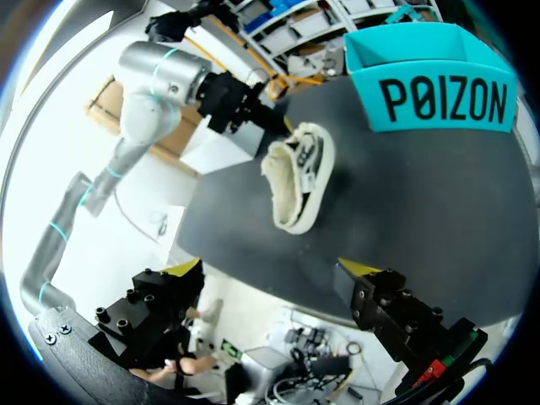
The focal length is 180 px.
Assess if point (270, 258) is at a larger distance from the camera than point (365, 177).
yes
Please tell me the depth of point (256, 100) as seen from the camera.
27.3 centimeters
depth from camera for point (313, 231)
33.2 centimeters
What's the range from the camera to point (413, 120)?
24.0 centimeters
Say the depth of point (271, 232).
39.9 centimeters
